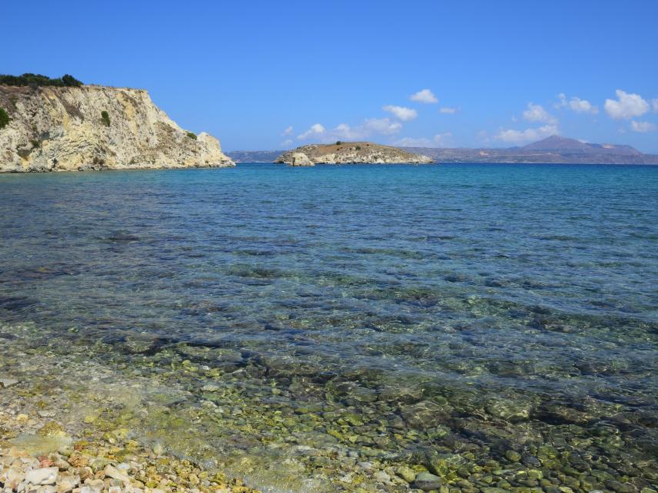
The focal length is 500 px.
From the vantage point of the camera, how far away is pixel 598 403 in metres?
7.64

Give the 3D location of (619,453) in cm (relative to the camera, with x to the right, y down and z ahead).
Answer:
(371, 265, 644)

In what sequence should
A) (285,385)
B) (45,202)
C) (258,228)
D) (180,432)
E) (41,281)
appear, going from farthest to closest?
(45,202) → (258,228) → (41,281) → (285,385) → (180,432)

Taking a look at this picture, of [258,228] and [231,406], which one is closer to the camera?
[231,406]

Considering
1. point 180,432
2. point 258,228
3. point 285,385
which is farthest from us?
point 258,228

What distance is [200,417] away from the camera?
7031 mm

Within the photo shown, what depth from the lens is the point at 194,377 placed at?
8.37 metres

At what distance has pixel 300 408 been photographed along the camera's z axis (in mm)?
7447

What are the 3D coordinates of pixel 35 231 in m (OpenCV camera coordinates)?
(-13.26, -0.68, 22.25)

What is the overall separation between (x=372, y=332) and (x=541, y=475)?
16.0ft

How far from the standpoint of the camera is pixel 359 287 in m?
13.6

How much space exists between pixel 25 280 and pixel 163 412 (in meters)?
9.52

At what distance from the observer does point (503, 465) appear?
6125 millimetres

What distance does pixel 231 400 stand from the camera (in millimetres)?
7588

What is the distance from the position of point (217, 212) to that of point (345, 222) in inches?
353

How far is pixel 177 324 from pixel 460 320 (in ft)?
20.5

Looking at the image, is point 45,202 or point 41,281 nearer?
point 41,281

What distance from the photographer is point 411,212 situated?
31693mm

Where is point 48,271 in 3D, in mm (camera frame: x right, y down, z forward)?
(-8619, 772, 15184)

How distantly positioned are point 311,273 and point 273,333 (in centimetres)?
488

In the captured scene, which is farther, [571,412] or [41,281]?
[41,281]

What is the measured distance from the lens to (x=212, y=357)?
9.12 m

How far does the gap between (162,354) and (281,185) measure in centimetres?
5449
